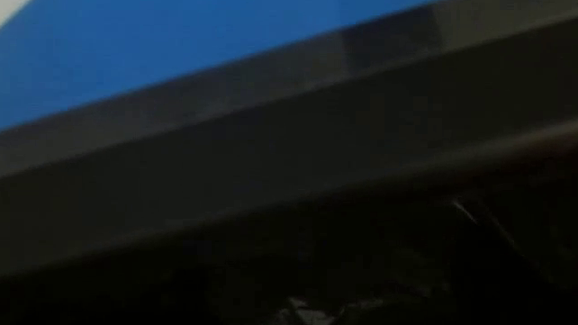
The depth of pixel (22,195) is 9.6 centimeters.
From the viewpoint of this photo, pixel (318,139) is 9.0 centimeters away.
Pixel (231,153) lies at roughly 9.2 centimeters from the camera.
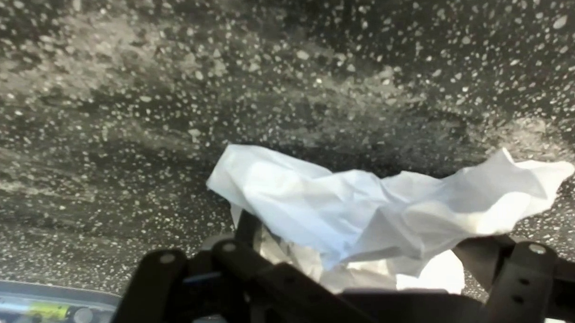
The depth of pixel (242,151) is 15.2 centimeters.
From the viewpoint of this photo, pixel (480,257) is 13.2 centimeters away.
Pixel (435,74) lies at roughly 12.8 centimeters from the camera.
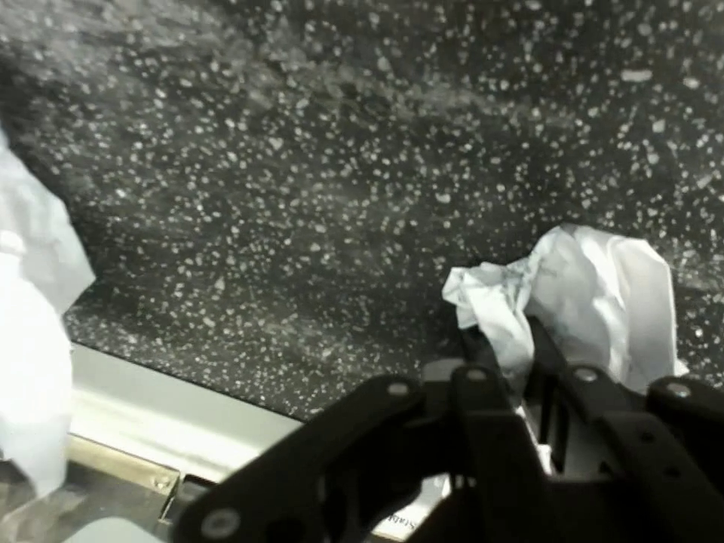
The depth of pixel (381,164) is 15.9 centimeters.
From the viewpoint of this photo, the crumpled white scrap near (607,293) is 14.4 centimeters away.
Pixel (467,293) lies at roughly 15.9 centimeters from the camera.
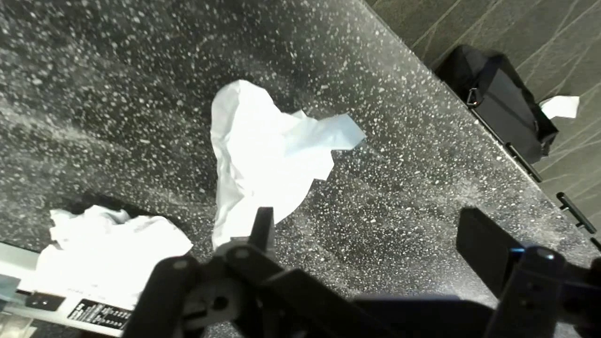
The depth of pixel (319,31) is 22.8 centimeters.
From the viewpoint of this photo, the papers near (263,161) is 23.1 centimeters away.
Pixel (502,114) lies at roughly 102.4 centimeters from the camera.
